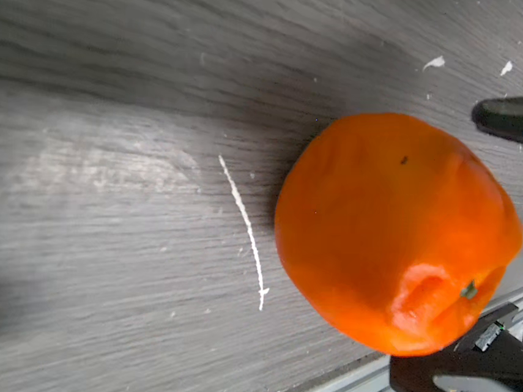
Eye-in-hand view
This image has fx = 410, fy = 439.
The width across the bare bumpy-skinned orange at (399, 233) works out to 71 mm.
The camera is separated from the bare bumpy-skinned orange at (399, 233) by 109 mm.
